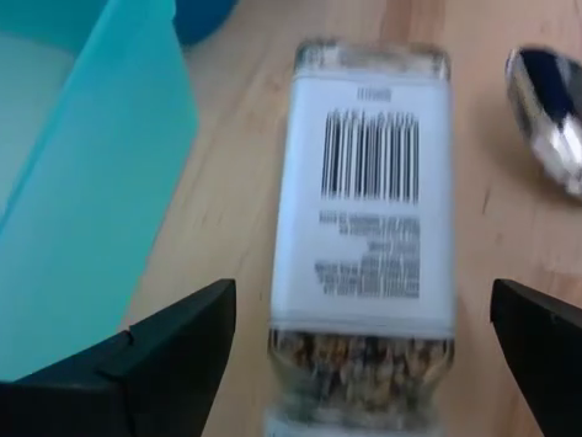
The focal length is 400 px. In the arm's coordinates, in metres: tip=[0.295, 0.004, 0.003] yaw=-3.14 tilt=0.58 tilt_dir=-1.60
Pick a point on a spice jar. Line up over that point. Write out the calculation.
Spice jar: pixel (362, 211)
Going straight down, the gripper lands at: (367, 295)
Error right in the picture ≈ -0.003 m
Error up in the picture ≈ 0.017 m
Picture right, in the arm's axes = (cos(yaw), sin(yaw)) = (cos(-3.14), sin(-3.14)) = (-1.000, -0.002)
Picture up, in the arm's axes = (-sin(yaw), cos(yaw)) = (0.002, -1.000)
Move = error right · picture right + error up · picture up = -0.003 · (-1.000, -0.002) + 0.017 · (0.002, -1.000) = (0.003, -0.017) m
Target = tip + move = (0.295, 0.004) + (0.003, -0.017) = (0.298, -0.013) m
Length of the move = √(0.003² + (-0.017)²) = 0.017 m
Lined up before moving (within 0.02 m)? 0.017 < 0.02, so yes
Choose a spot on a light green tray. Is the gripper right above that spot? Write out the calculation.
Light green tray: pixel (44, 211)
Going straight down, the gripper lands at: (367, 295)
Error right in the picture ≈ -0.065 m
Error up in the picture ≈ 0.014 m
Picture right, in the arm's axes = (cos(yaw), sin(yaw)) = (cos(-3.14), sin(-3.14)) = (-1.000, -0.002)
Picture up, in the arm's axes = (-sin(yaw), cos(yaw)) = (0.002, -1.000)
Move = error right · picture right + error up · picture up = -0.065 · (-1.000, -0.002) + 0.014 · (0.002, -1.000) = (0.065, -0.014) m
Target = tip + move = (0.295, 0.004) + (0.065, -0.014) = (0.360, -0.010) m
Length of the move = √(0.065² + (-0.014)²) = 0.066 m
Lined up (within 0.02 m)? 0.066 ≥ 0.02, so no
